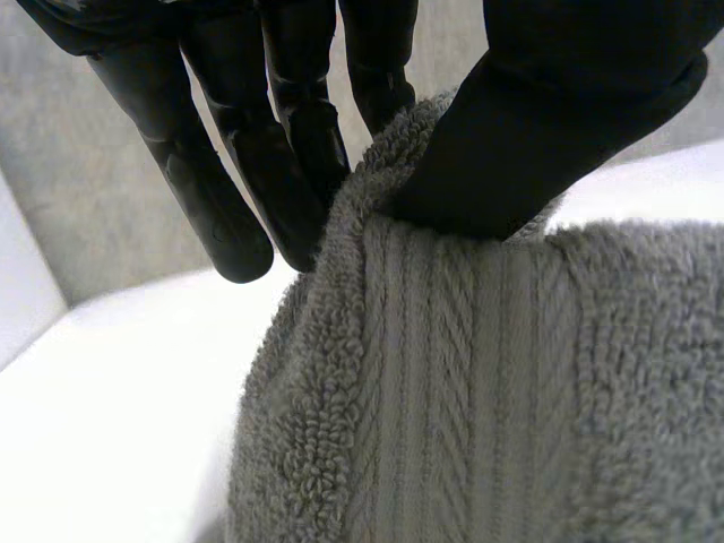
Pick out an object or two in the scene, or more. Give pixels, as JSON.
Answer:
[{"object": "towel", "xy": [475, 396]}]

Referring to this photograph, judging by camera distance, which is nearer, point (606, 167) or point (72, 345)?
point (72, 345)

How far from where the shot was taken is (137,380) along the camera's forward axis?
37.4cm

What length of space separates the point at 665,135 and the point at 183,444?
0.82 m

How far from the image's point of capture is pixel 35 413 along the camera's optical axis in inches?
14.17

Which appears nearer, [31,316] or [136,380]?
[136,380]

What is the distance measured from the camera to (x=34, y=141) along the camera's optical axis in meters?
0.55

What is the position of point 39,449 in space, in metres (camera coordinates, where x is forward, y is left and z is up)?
(0.312, 0.230, -0.124)

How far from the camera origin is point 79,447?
0.998 ft

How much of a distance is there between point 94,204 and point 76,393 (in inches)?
12.25

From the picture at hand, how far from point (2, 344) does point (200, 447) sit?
33.8cm

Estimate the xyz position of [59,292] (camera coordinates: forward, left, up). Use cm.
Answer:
(59.8, 41.3, -2.3)

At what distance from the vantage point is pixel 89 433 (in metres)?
0.32

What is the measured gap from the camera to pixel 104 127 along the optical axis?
56.4cm

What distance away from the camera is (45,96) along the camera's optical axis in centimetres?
54.1

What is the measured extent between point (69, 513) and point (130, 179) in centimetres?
45.2

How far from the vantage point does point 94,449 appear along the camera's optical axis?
300mm
